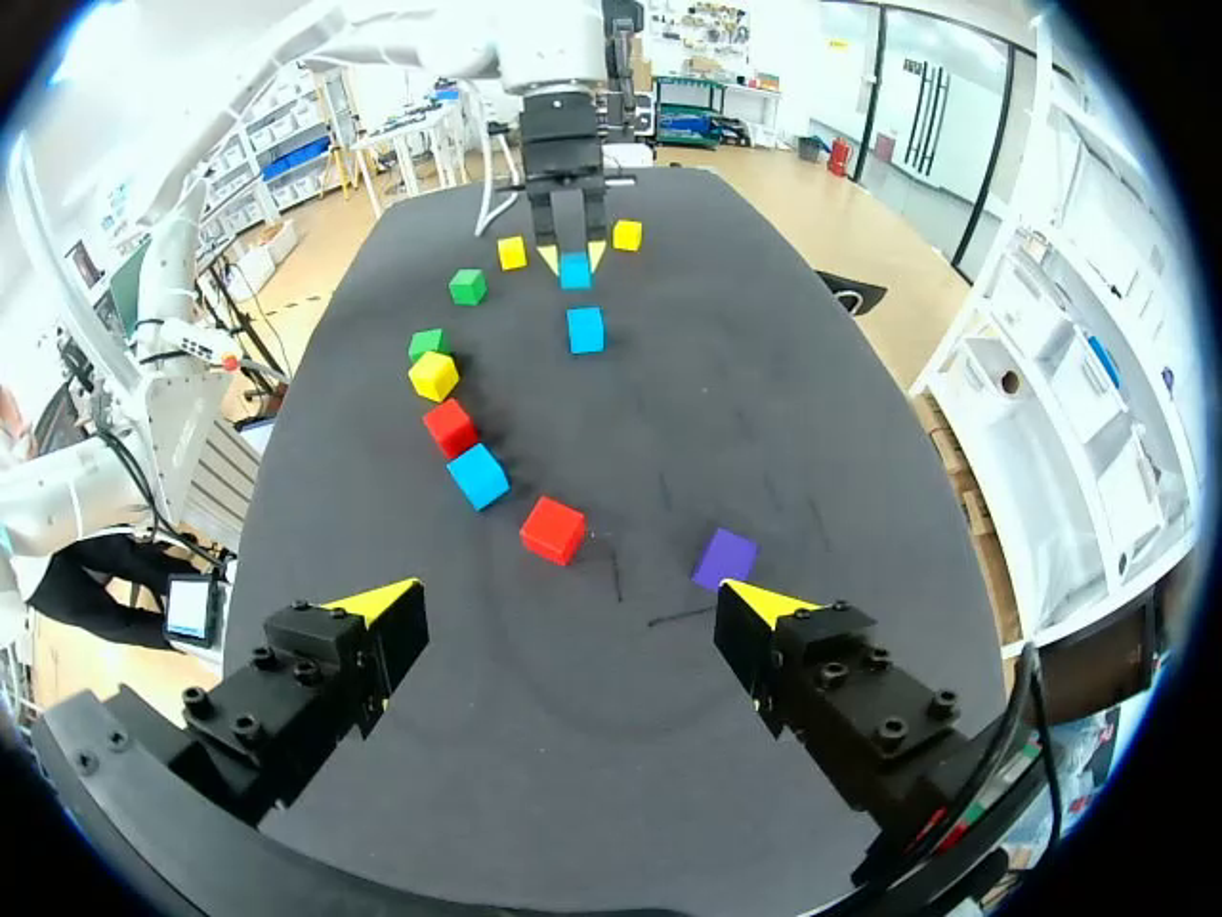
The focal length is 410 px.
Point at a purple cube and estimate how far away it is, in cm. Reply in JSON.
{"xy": [728, 558], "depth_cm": 22.9}
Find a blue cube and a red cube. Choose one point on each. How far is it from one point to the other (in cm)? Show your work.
Blue cube: at (478, 472), depth ≈ 27.1 cm
Red cube: at (554, 530), depth ≈ 24.6 cm
Offset in the image plane ≈ 6.4 cm
Depth offset = 27.1 − 24.6 = 2.5 cm
Distance = √(offset in the image plane² + depth offset²) = √(6.4² + 2.5²) = 6.9 cm
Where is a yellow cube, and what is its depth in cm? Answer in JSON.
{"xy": [434, 373], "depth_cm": 32.5}
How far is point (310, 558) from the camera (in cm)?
26.4
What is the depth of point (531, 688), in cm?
21.7
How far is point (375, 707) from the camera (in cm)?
6.6
